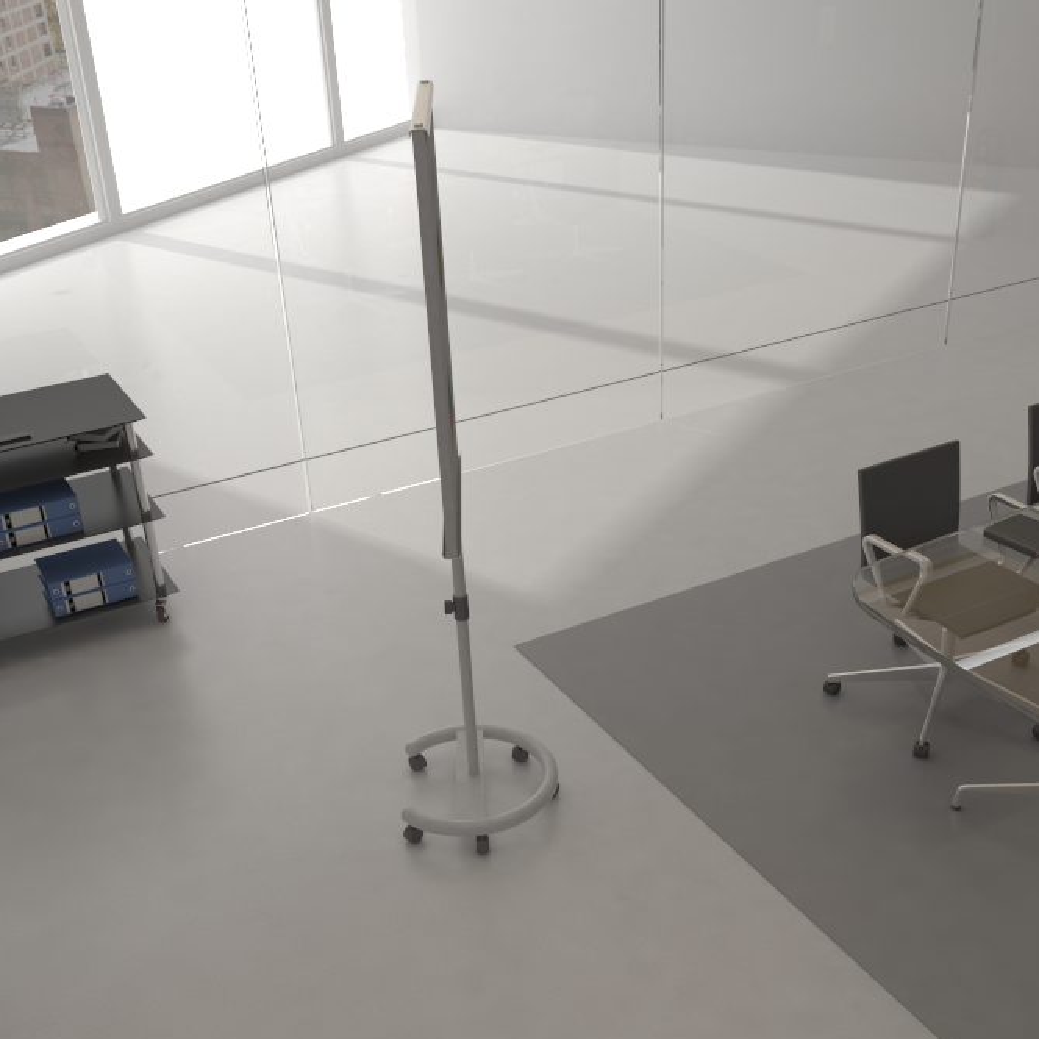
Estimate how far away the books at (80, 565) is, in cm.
533.5
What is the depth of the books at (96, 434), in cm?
522.0
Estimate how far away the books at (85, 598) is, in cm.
537.0
